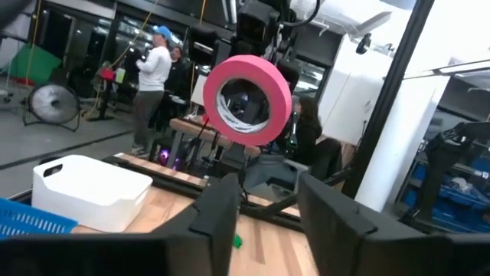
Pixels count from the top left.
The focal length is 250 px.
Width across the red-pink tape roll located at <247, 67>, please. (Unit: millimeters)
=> About 115 millimeters
